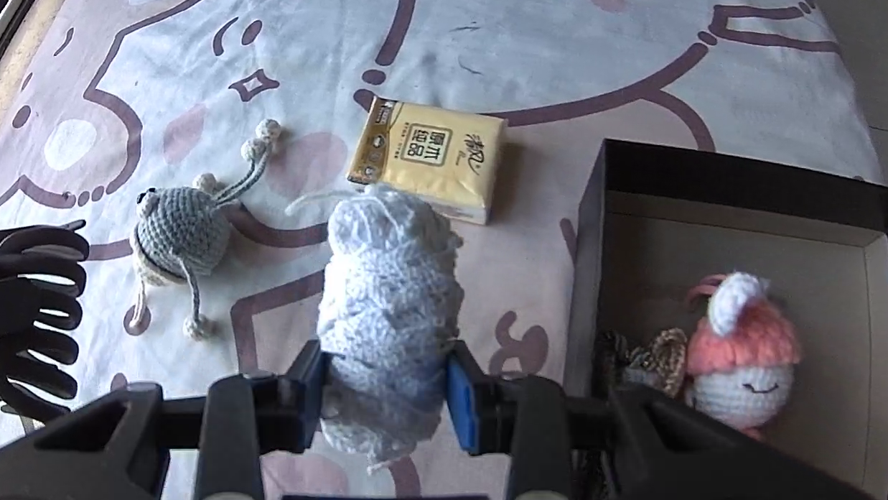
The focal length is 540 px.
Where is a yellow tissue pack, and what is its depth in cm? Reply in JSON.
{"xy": [429, 169], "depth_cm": 26.6}
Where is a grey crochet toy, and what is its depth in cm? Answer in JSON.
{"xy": [181, 237], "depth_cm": 25.6}
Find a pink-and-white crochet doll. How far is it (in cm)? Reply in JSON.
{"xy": [738, 355], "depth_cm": 17.4}
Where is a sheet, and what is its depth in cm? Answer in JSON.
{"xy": [522, 11], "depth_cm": 33.3}
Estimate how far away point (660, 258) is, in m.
0.250
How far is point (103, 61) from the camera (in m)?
0.397
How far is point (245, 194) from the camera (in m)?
0.309
